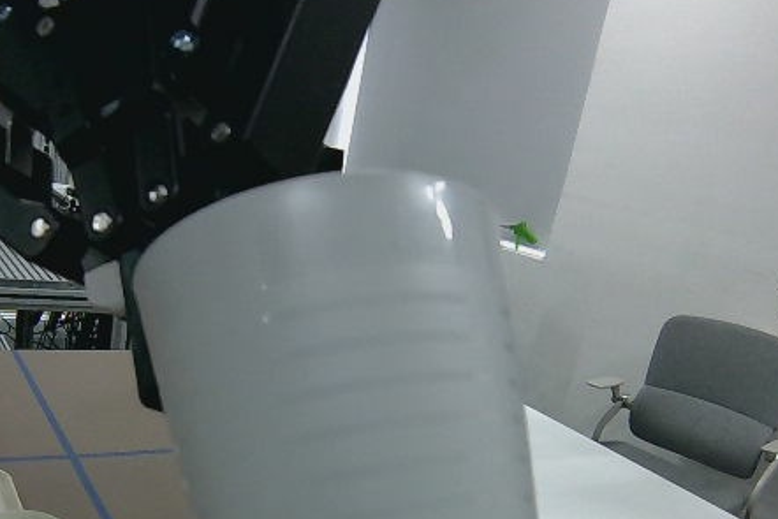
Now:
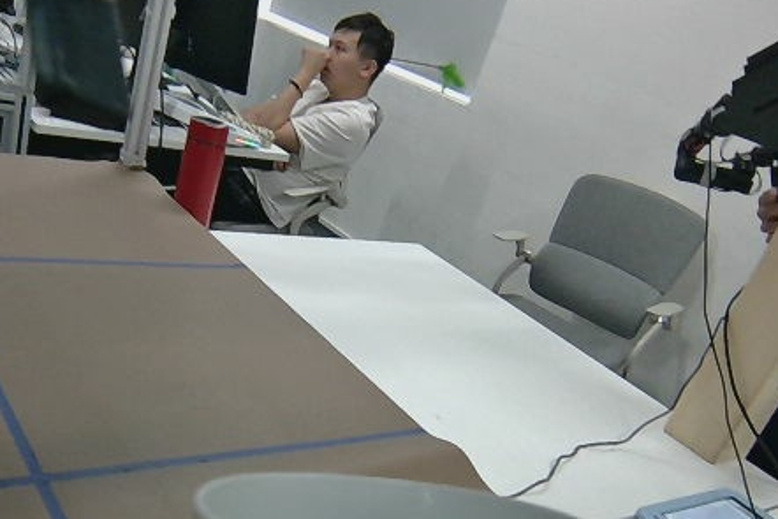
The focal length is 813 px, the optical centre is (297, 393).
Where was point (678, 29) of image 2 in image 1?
[747, 172]
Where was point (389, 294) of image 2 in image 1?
hidden
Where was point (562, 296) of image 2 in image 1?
[666, 439]
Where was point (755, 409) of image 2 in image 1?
out of view
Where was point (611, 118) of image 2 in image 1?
[692, 261]
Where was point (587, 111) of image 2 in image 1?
[665, 256]
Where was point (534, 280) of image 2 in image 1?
[634, 425]
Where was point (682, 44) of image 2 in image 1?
[754, 186]
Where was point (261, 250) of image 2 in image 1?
hidden
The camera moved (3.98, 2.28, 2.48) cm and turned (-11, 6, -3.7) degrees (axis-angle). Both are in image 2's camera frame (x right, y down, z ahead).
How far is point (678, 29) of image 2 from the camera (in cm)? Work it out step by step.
In image 1: (747, 172)
Lens distortion: small
With the camera's turn undone = (747, 172) rotated by (11, -6, 3.7) degrees = (686, 38)
Disparity in y = 38 − 29 = 9 px, too small to triangulate
Depth by eye ≈ 252.3 cm
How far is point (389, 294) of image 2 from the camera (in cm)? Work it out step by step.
In image 1: hidden, so can't triangulate
Depth by eye ≈ 148.2 cm
